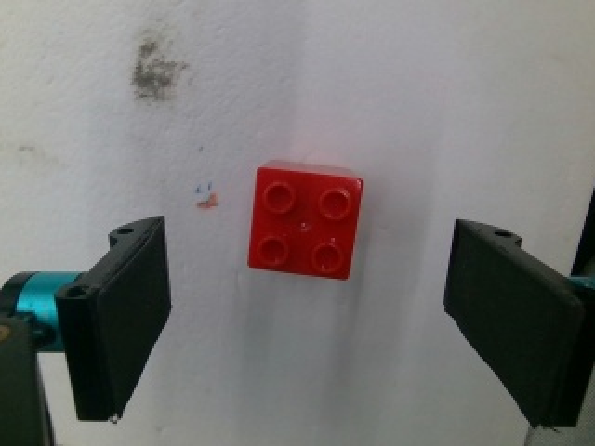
Find the depth of the spot at (x=25, y=199). Tell me briefly.
Answer:
Its depth is about 0.160 metres.
Not the pixel distance, the real one: how far is the brick @ (x=302, y=222) from the spot at (x=25, y=199)? Tell me briefly.
Answer:
Just about 0.122 metres.
what is distance of the brick @ (x=302, y=222) to the camera
Tell me briefly.
Answer:
I'd say 0.121 metres.
Checking: how far is the spot at (x=426, y=43) from my camera right now? Tell me briefly.
Answer:
The camera is 0.144 metres from the spot at (x=426, y=43).
